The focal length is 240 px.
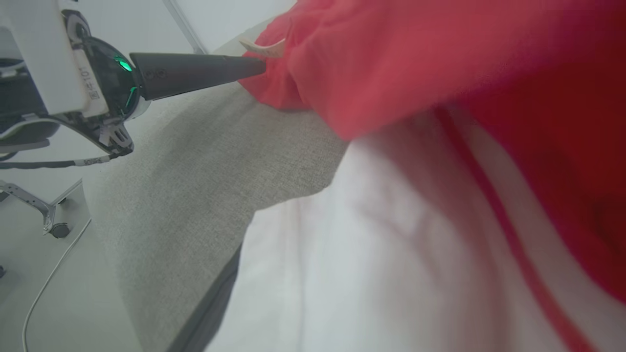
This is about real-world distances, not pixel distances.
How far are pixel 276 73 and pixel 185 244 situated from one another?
12.4 centimetres

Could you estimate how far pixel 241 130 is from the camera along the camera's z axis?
7.11 inches

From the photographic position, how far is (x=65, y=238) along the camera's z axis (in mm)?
897

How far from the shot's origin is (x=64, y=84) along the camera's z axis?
0.11 meters

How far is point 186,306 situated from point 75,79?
0.406ft

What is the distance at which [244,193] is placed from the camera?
0.14 metres

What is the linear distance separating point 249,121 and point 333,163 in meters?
0.09

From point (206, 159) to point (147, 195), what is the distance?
0.06 m

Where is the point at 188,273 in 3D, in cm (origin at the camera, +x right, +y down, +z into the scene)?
(-6.7, 4.3, 13.1)

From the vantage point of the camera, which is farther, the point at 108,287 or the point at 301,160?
the point at 108,287

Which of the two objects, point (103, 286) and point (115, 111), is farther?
point (103, 286)

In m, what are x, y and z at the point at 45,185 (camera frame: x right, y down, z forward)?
(-1.062, -0.036, 0.922)

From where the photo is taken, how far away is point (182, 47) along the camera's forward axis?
1175 millimetres

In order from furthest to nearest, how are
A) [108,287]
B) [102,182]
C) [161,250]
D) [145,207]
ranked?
1. [108,287]
2. [102,182]
3. [145,207]
4. [161,250]

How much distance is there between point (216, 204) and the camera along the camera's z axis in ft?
0.48

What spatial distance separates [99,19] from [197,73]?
1.30m

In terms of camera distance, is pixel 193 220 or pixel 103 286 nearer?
pixel 193 220

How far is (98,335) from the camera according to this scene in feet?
1.83

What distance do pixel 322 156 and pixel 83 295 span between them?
0.91 metres

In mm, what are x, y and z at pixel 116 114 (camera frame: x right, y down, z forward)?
(-110, -46, 134)

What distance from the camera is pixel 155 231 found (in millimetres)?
164

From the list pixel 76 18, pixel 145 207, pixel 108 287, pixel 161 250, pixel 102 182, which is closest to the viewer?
pixel 76 18

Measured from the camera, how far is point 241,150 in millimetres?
165
